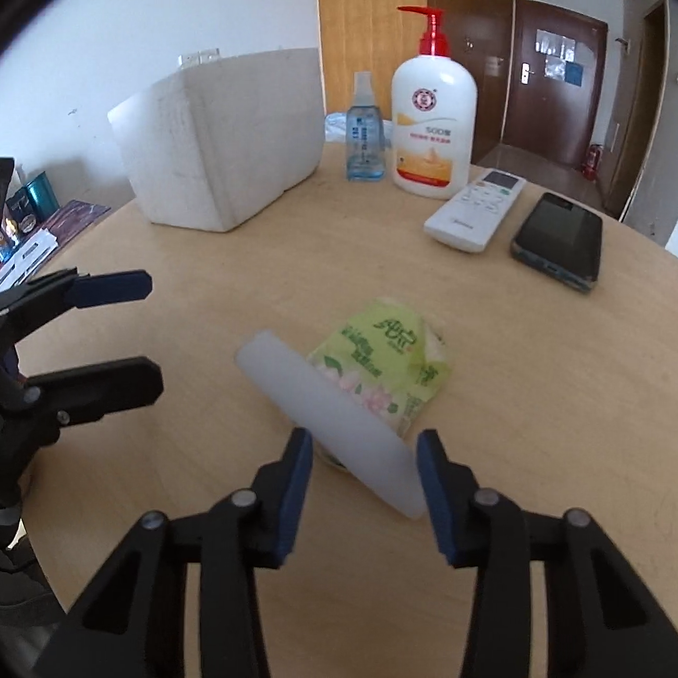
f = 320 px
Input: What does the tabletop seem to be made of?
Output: Wood
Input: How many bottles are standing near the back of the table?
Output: Two bottles
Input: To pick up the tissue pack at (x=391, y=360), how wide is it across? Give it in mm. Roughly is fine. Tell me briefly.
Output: Around 52 mm across.
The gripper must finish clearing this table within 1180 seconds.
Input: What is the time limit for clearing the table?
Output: The time limit is 1180 seconds.
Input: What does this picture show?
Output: A black gripper reaches toward a whitish stick-shaped object and a green packet on a table, with bottles, a remote control, a phone and a white block-like container further back.
